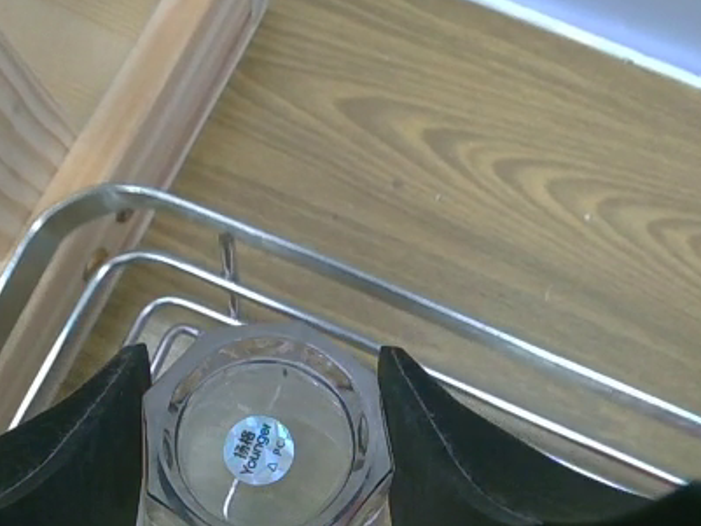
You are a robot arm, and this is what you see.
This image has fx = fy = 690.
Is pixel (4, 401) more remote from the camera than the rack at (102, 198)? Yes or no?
yes
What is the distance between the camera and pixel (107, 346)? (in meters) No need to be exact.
0.24 meters
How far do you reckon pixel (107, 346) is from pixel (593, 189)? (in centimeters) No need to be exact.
19 centimeters
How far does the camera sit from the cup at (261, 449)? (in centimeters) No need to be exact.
13 centimeters
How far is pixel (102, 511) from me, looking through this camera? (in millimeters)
105 millimeters
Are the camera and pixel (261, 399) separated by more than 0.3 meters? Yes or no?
no
